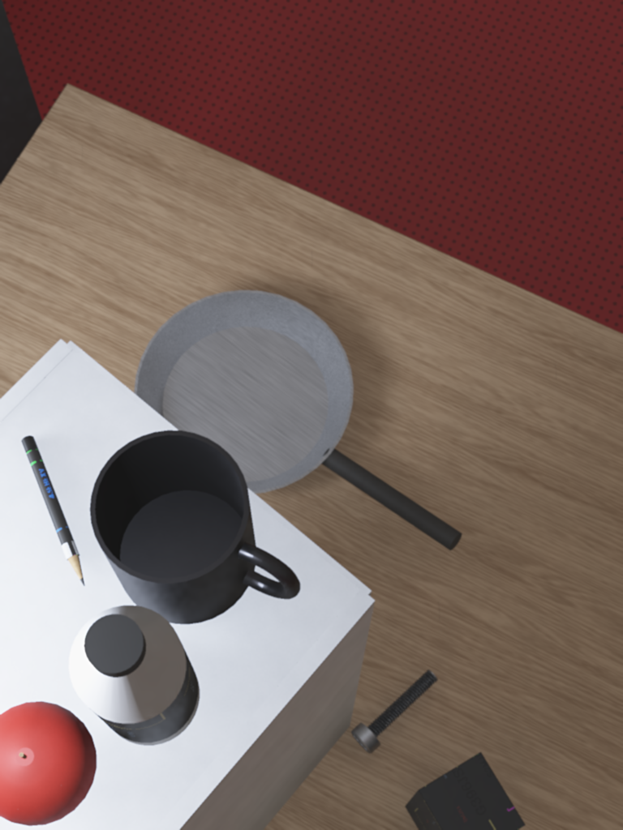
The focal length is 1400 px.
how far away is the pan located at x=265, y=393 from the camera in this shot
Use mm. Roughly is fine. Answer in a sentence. It's about 1569 millimetres away.
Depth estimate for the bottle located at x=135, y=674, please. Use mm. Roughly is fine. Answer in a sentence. Its depth is about 718 millimetres.
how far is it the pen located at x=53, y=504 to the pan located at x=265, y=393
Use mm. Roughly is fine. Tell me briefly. Approximately 690 millimetres.
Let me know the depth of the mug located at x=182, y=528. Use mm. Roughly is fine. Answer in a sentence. That's 893 millimetres.
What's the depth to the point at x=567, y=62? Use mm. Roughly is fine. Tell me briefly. Close to 2501 millimetres.
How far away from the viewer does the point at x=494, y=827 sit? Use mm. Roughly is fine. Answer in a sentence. I'd say 1232 millimetres.
